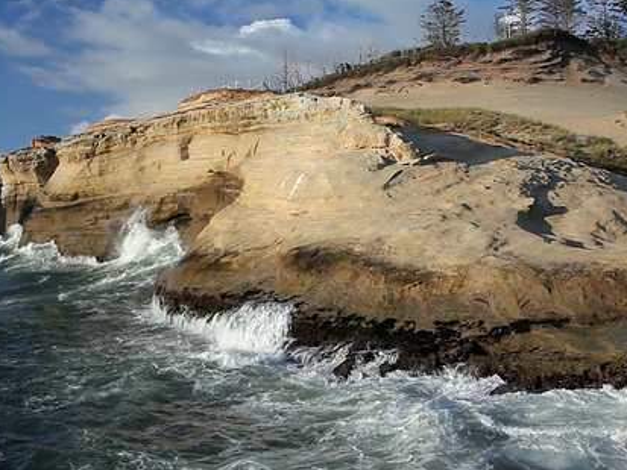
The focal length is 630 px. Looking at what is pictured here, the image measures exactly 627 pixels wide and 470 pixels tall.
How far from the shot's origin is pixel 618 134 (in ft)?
77.0

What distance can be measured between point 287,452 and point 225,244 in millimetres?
5700

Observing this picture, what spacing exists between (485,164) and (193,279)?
521 centimetres

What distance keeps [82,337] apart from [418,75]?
3365 centimetres

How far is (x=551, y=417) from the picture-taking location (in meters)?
5.55

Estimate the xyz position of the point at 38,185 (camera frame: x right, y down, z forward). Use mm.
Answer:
(-8739, -1568, 19779)

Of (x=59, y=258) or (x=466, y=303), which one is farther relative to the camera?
(x=59, y=258)

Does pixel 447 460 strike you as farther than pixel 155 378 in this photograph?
No

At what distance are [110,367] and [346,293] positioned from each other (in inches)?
122

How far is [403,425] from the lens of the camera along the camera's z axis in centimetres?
562

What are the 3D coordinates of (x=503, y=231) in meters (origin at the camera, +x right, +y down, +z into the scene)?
(2.47, -0.05, 8.24)

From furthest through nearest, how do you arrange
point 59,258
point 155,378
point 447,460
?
point 59,258, point 155,378, point 447,460

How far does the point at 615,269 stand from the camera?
6829 millimetres

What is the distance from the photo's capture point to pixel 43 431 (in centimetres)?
582

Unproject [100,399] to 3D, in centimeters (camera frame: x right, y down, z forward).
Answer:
(-226, 175, 663)

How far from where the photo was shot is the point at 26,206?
20.9m

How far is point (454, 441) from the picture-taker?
524 centimetres

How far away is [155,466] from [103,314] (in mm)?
6175

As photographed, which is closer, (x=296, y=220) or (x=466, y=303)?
(x=466, y=303)

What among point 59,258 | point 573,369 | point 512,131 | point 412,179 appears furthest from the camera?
point 512,131

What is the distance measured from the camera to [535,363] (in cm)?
632

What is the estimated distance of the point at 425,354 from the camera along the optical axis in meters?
6.92

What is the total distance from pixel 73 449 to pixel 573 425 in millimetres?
4301
